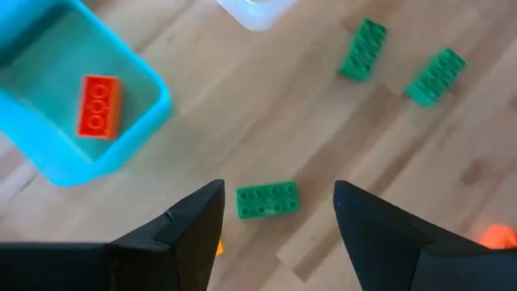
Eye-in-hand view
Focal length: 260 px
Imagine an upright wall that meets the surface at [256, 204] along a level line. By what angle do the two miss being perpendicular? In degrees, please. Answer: ~2 degrees
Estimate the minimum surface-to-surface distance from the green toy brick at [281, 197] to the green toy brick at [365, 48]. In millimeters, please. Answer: ~134 mm
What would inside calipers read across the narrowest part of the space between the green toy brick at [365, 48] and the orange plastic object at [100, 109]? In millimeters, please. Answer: ~238 mm
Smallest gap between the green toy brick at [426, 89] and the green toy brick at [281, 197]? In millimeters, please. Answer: ~168 mm
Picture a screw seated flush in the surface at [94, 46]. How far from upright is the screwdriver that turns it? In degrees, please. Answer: ~1 degree
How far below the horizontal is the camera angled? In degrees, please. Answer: ~84 degrees
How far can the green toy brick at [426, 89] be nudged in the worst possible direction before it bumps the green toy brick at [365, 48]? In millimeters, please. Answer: ~46 mm
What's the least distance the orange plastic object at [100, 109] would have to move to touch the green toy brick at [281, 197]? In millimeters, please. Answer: ~138 mm
